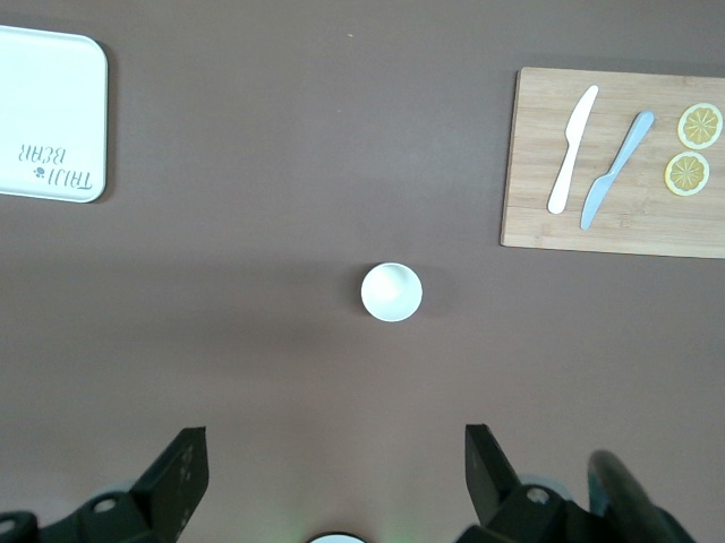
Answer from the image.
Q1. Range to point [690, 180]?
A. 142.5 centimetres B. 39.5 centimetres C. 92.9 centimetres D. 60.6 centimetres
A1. D.

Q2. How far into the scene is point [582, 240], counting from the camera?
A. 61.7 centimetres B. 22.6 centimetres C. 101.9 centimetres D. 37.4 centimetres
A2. A.

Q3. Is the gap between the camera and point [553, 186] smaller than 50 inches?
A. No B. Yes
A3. B.

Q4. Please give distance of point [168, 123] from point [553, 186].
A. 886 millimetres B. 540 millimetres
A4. B.

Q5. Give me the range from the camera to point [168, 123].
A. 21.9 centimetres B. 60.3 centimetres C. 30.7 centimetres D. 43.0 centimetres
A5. B.

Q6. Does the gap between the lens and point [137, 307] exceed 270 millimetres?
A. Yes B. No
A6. A.

